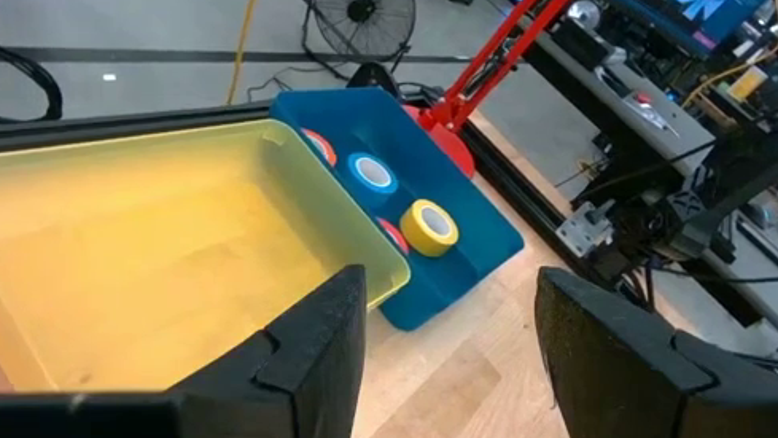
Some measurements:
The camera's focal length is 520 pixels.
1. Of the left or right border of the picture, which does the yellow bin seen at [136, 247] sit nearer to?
left
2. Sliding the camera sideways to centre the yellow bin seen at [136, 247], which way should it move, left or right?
left
